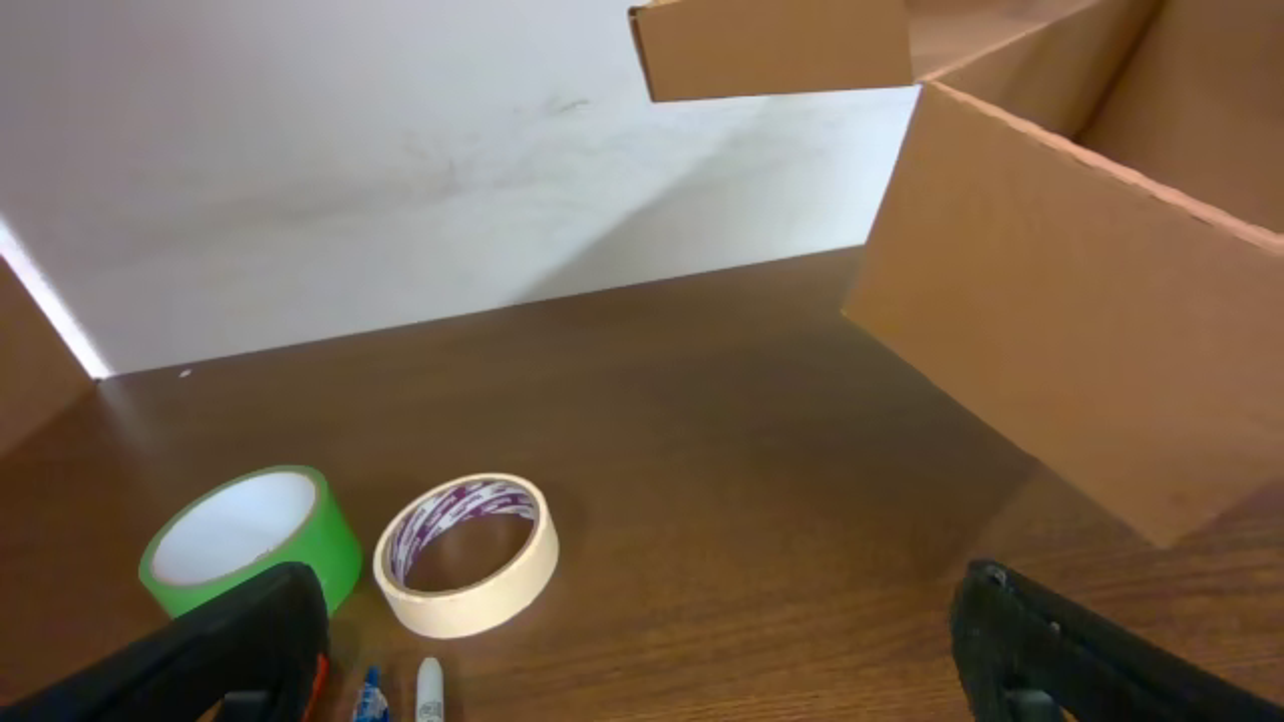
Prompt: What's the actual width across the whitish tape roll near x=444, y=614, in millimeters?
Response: I'd put it at 84 millimeters.

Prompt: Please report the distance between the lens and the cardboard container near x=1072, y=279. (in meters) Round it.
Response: Looks like 0.18 meters.

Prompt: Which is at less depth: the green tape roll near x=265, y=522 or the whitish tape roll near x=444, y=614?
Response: The whitish tape roll is closest.

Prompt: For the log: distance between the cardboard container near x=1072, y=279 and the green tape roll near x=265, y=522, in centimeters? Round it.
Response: It comes to 39 centimeters.

